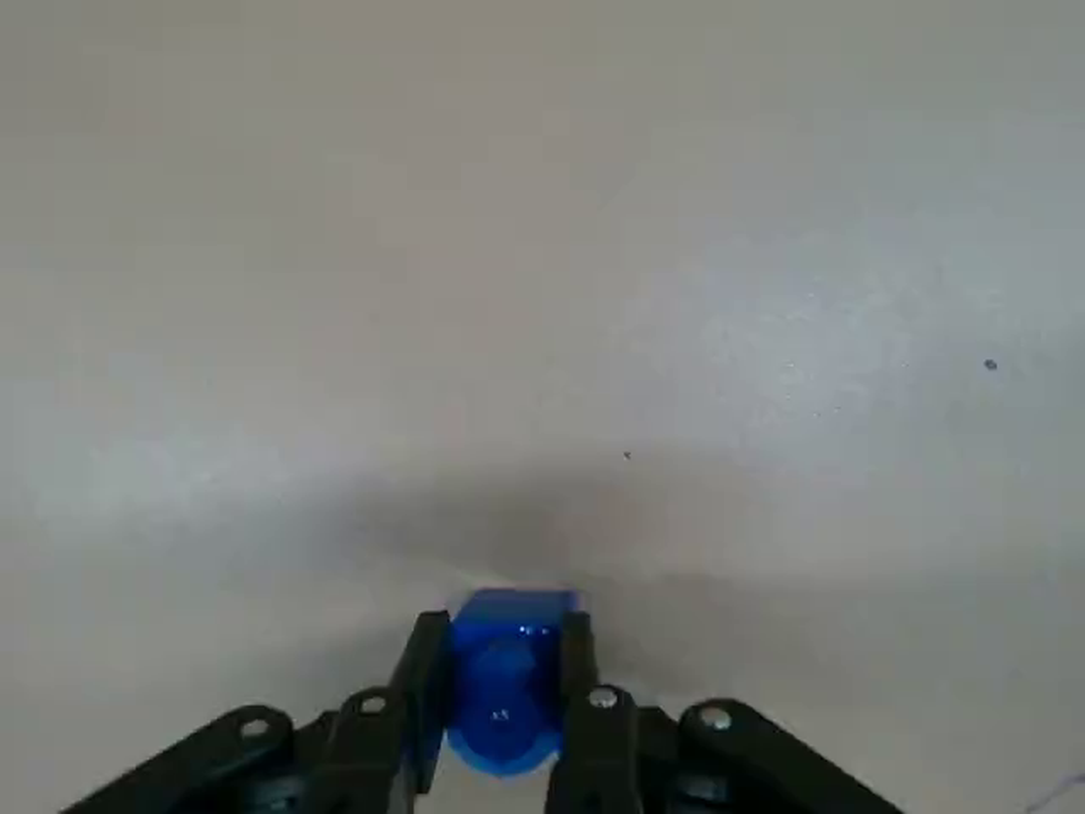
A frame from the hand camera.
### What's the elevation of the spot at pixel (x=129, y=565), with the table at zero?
0 millimetres

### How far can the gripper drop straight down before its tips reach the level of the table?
40 millimetres

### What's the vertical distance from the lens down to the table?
195 millimetres

